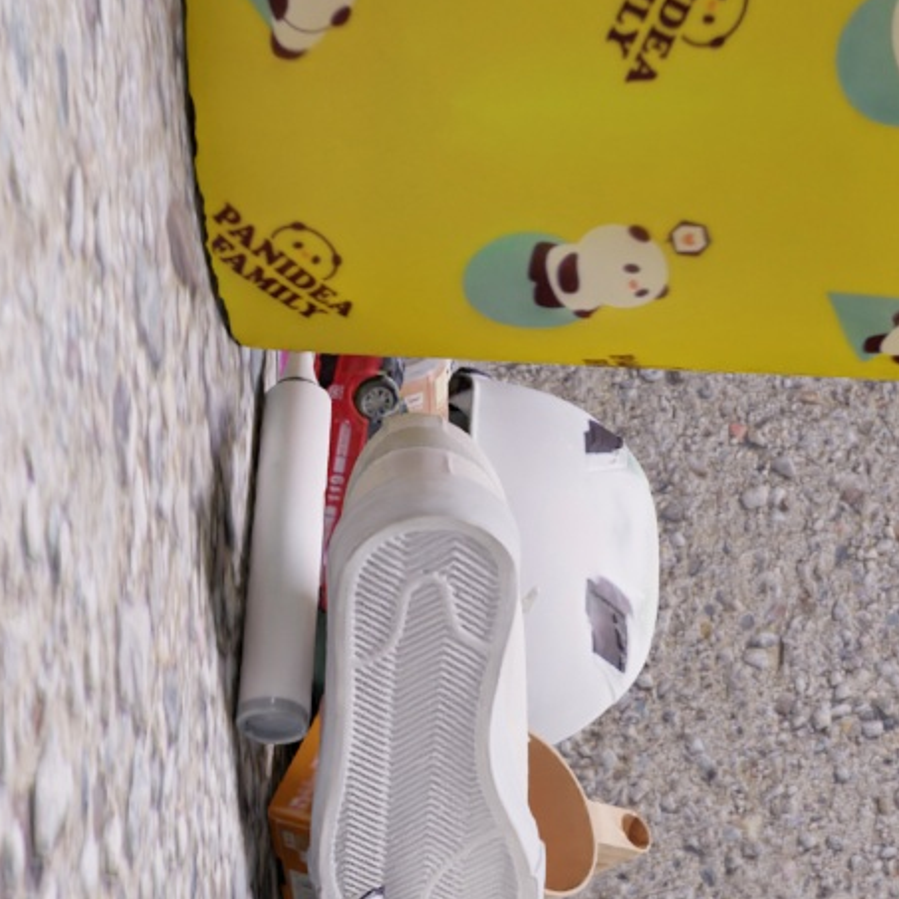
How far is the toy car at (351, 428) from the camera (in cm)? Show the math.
Opposite edges: (321, 357), (321, 610)
Physical size ≈ 10.8 cm
Apparent size = 610 − 357 = 253 px
Focal length ≈ 1820 px
Distance from the camera = focal length × physical size / apparent size = 1820 × 10.8 / 253 = 77.7 cm
